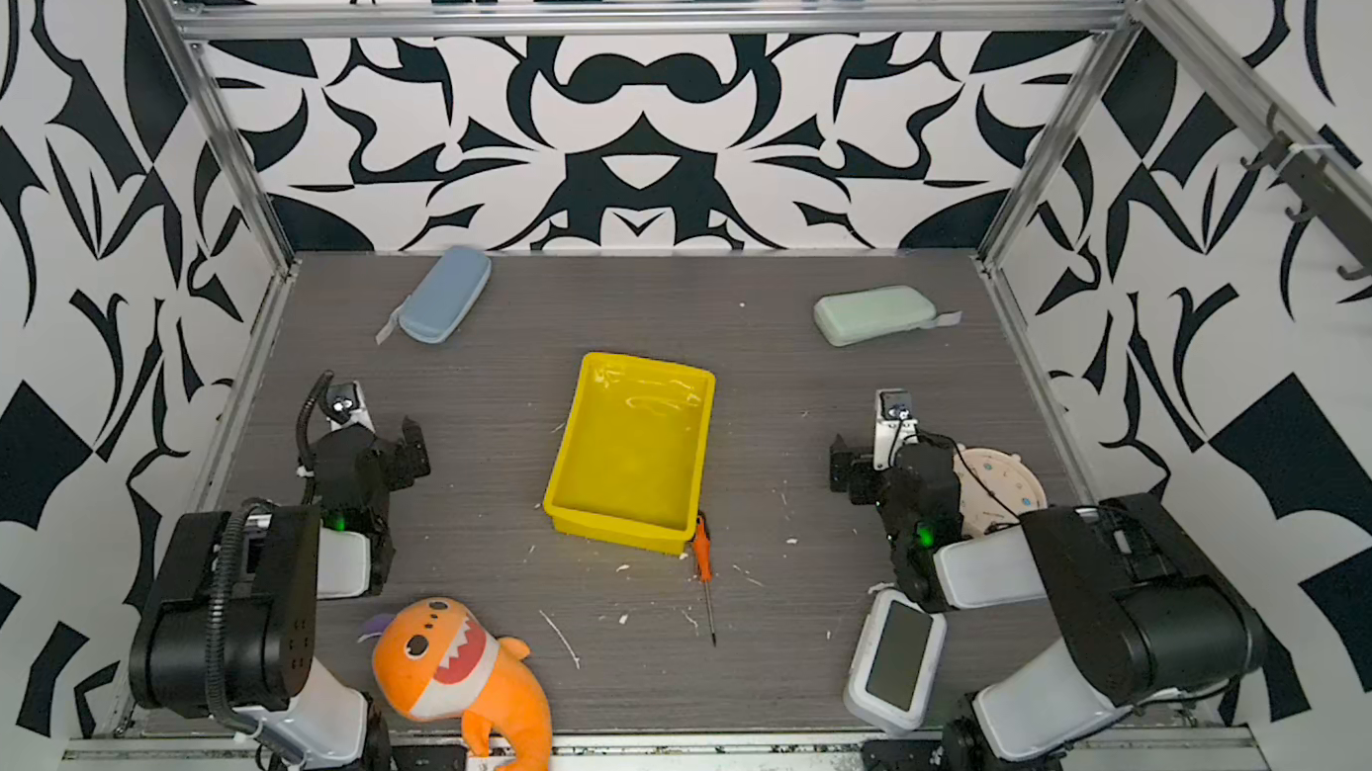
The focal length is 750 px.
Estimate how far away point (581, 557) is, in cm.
91.1
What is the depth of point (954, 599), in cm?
67.9
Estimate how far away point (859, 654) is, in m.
0.807
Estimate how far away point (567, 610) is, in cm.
87.0
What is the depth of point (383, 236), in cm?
126.1
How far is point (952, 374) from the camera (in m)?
1.118
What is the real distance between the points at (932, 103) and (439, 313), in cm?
78.0
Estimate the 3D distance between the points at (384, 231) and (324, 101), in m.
0.246
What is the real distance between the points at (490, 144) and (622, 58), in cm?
24.1
